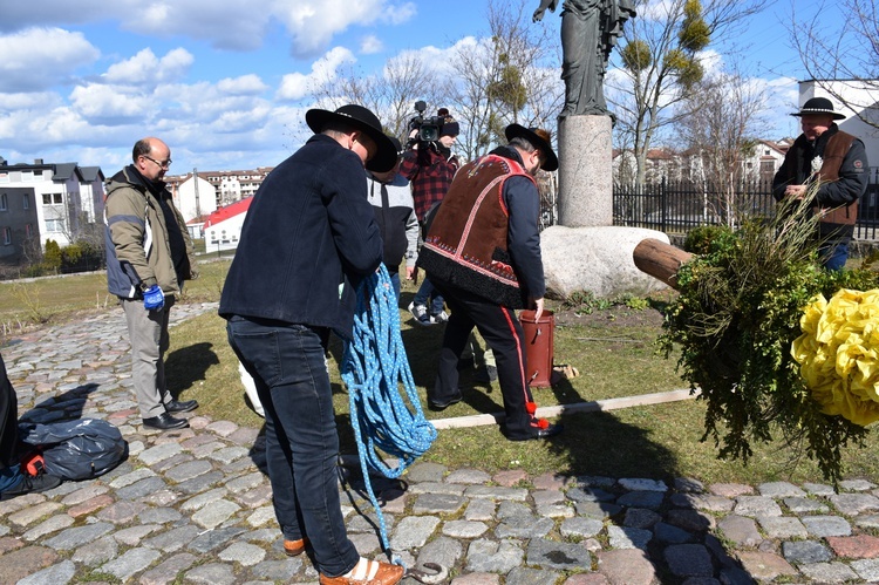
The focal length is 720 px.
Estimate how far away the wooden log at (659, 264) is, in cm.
347.0
